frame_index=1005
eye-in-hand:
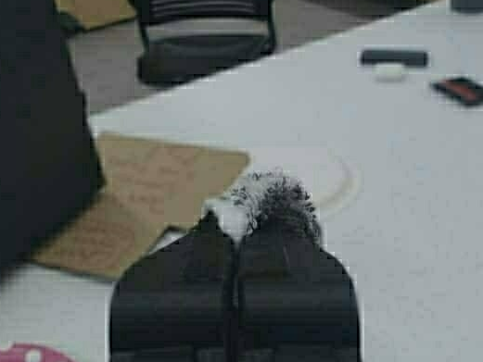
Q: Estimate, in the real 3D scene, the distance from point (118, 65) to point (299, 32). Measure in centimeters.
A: 109.7
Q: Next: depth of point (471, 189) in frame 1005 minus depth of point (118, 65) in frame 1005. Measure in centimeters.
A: -263.5
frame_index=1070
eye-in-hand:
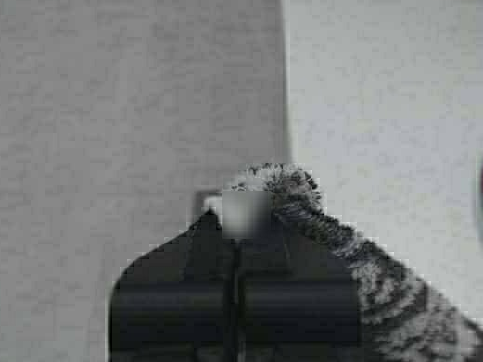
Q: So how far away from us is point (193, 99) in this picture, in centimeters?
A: 43.5
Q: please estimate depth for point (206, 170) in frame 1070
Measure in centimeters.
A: 39.0
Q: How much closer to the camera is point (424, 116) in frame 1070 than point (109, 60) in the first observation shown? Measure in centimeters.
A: 308.7
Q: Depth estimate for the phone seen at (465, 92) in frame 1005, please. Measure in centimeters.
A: 95.0
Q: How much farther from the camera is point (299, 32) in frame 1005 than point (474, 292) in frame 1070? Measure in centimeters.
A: 328.2
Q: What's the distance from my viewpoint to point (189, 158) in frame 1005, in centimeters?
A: 83.4
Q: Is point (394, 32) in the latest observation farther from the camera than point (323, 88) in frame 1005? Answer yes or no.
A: No.
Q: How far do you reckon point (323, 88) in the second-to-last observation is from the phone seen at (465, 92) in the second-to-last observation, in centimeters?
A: 23.6
